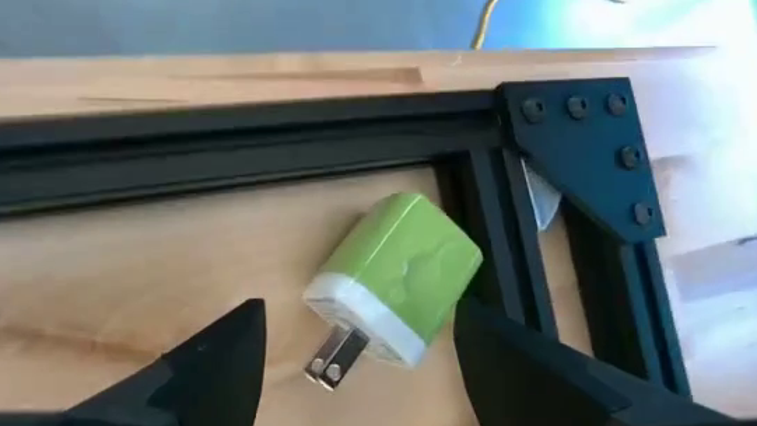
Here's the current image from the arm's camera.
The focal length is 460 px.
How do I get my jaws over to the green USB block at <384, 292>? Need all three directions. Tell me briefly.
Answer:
I'd say 0.2 inches to the right, 0.1 inches up and 0.3 inches forward.
